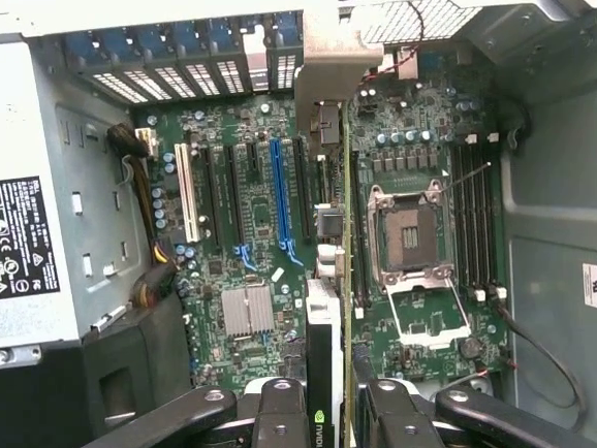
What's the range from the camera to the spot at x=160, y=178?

36.5 cm

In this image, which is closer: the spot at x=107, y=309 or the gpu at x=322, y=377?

the gpu at x=322, y=377

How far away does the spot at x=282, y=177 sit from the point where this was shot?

36.7 cm

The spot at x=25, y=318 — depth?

22.5 cm

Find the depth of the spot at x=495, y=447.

8.9 cm

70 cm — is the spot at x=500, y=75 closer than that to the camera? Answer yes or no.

yes

